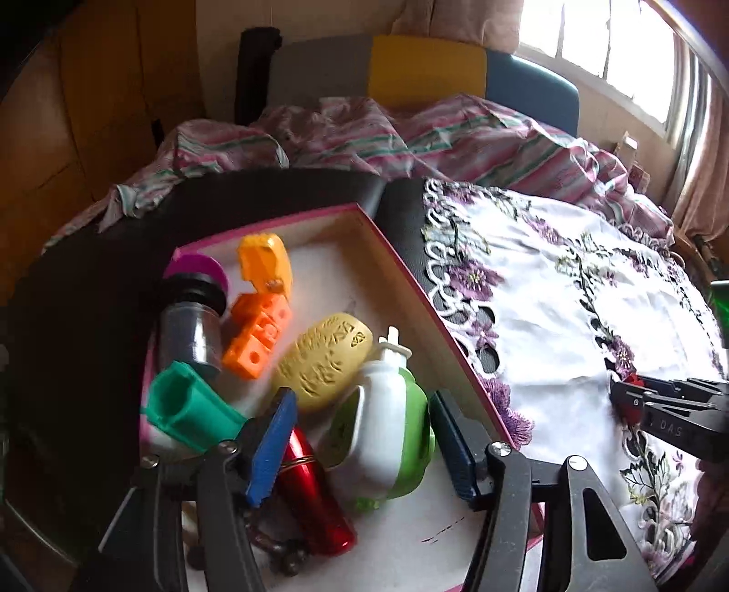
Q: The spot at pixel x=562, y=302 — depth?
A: 236 mm.
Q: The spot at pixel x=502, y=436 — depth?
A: 120 mm.
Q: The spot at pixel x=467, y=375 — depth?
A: 147 mm.
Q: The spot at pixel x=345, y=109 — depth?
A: 627 mm.
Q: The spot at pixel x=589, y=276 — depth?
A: 273 mm.
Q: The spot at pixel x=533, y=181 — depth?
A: 469 mm.
